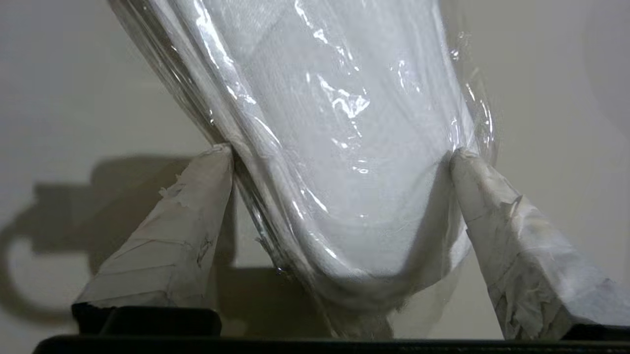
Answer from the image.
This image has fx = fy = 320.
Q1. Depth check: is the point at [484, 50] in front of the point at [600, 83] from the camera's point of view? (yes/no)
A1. yes

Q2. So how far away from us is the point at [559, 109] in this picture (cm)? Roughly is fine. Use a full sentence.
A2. The point at [559, 109] lies at roughly 18 centimetres from the camera.

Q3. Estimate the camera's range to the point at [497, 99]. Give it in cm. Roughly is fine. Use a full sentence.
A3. The point at [497, 99] lies at roughly 16 centimetres from the camera.

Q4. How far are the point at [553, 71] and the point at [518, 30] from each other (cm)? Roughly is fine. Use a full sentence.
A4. The vector from the point at [553, 71] to the point at [518, 30] has a length of 3 centimetres.

